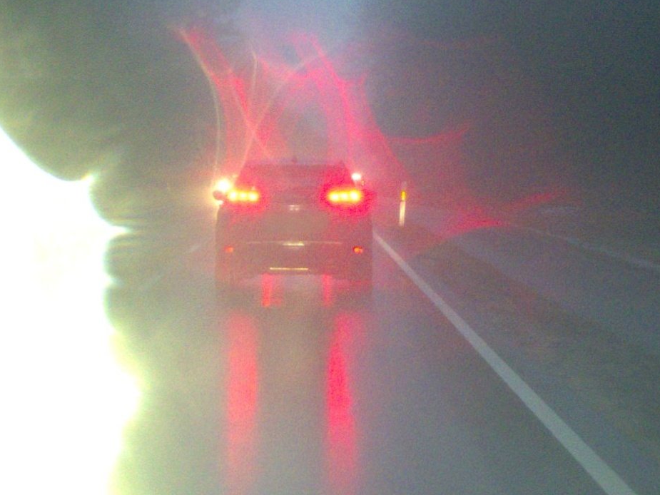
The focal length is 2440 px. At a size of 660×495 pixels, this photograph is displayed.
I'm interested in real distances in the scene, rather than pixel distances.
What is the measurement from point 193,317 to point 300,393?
1397 millimetres

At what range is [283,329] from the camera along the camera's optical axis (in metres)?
26.1

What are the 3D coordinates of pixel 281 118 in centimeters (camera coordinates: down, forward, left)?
(-136, 2606, 52)

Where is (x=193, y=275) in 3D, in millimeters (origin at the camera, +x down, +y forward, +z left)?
(298, 26002, 1456)

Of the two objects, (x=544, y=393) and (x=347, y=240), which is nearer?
(x=544, y=393)

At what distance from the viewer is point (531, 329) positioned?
2250 cm

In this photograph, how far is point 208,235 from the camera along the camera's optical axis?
85.2 feet

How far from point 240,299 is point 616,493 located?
14.7 meters

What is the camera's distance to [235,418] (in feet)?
85.4

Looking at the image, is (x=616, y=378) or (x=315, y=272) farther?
(x=315, y=272)

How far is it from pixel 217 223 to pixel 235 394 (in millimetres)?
1804

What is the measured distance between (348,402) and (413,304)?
1260 mm

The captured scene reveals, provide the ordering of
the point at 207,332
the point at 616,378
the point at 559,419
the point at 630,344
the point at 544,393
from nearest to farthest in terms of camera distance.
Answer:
the point at 559,419 → the point at 544,393 → the point at 616,378 → the point at 630,344 → the point at 207,332

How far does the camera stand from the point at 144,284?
26.0 meters

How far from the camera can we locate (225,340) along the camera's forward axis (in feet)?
85.3

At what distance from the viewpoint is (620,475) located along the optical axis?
39.3ft

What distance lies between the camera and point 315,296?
25992 mm

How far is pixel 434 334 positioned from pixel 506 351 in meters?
6.42

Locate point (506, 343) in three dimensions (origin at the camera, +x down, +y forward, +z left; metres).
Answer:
(0.79, 20.38, -1.47)

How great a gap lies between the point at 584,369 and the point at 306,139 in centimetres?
789

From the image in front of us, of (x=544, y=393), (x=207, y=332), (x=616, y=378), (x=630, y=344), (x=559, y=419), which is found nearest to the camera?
(x=559, y=419)

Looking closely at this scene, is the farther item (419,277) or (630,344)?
(419,277)

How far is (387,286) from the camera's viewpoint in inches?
1024
